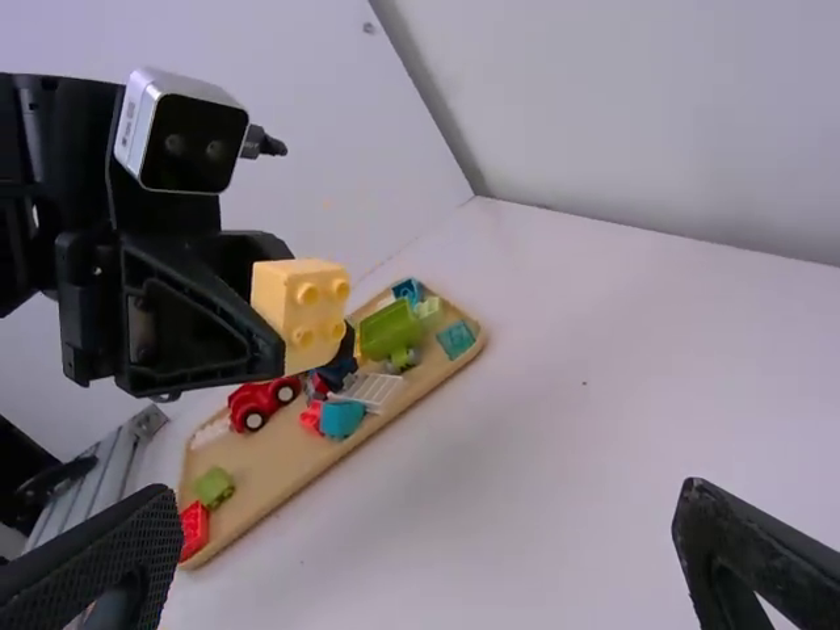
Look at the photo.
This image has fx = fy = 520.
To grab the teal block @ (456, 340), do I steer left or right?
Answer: right
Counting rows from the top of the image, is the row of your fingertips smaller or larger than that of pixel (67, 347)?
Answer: larger
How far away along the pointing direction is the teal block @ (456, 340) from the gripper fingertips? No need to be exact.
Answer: 390 mm
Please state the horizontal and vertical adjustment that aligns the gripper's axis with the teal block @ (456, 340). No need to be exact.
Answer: 32 mm to the right / 172 mm down
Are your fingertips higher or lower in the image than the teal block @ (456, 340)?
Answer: lower
